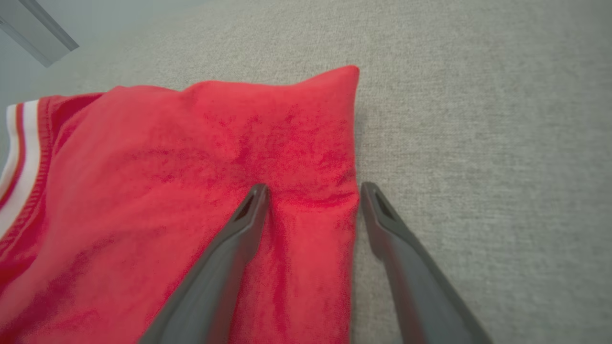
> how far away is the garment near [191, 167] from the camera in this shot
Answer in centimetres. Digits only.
10.6
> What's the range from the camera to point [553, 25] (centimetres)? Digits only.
12.5
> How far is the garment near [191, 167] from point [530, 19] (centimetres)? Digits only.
20.7
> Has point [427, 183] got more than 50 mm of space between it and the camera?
Yes.
